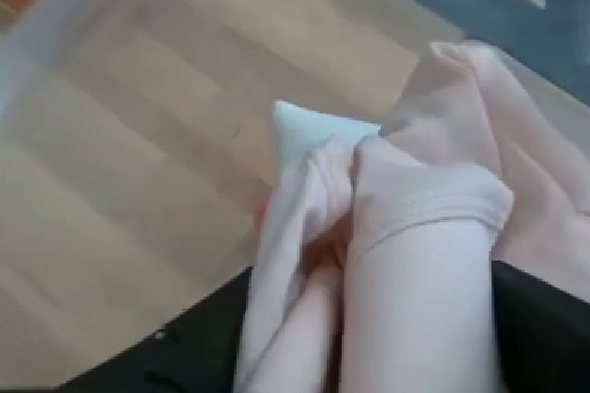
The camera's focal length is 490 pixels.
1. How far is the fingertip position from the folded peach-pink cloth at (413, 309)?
The folded peach-pink cloth at (413, 309) is 1.0 in away.
